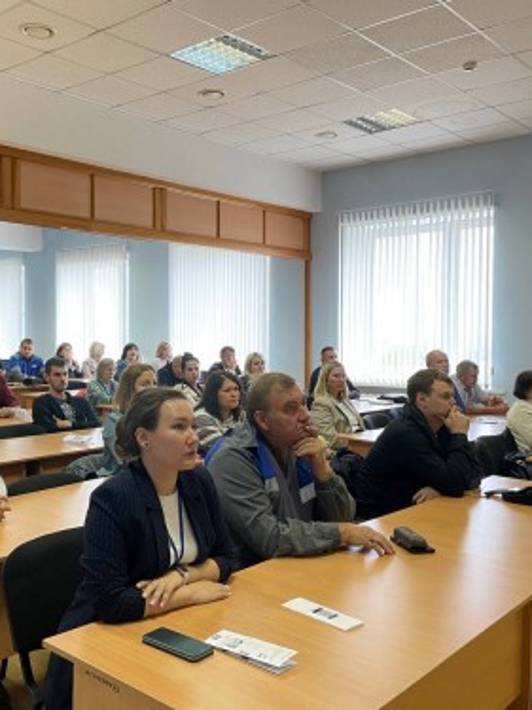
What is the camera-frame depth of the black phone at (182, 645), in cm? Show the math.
Opposite edges: (145, 633), (209, 656)
Physical size parallel to the image plane ≈ 15.8 cm
Apparent size = √((209 - 145)² + (656 - 633)²) = 68 px
Focal length ≈ 720 px
Distance = focal length · physical size / apparent size = 720 · 15.8 / 68 = 167.3 cm
